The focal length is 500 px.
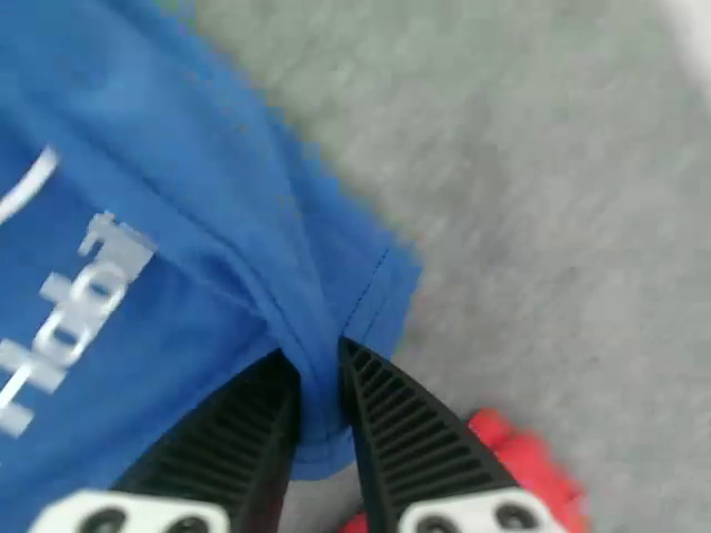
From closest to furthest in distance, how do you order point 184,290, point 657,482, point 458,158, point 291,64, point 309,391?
1. point 309,391
2. point 184,290
3. point 291,64
4. point 458,158
5. point 657,482

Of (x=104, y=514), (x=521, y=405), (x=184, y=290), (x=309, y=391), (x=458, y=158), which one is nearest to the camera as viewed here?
(x=104, y=514)

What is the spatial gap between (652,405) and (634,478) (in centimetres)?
3.8

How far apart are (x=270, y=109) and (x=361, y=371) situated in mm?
94

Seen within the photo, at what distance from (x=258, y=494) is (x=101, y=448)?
0.087 m

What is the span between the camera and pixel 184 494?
0.077 meters

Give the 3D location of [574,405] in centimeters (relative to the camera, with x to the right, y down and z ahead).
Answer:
(9.6, 6.4, 23.3)

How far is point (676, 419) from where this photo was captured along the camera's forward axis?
0.262 meters

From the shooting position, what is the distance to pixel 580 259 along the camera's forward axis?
224 millimetres

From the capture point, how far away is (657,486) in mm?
263

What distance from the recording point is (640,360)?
0.809 feet

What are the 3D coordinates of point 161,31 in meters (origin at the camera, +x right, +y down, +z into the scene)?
(-0.054, -0.062, 0.133)

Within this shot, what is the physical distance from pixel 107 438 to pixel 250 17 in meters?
0.134

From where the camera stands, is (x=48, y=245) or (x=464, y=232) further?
(x=464, y=232)

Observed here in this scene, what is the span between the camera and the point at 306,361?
119mm

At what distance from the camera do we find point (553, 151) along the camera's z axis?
0.212 meters

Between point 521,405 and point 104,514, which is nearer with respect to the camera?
point 104,514

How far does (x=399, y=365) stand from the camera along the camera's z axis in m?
0.194

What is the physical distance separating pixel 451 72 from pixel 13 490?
193 millimetres

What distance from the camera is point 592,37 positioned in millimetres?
214

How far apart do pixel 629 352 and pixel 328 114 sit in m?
0.183

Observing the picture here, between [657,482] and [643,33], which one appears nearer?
[643,33]

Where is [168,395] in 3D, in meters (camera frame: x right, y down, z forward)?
(-0.059, 0.038, 0.149)
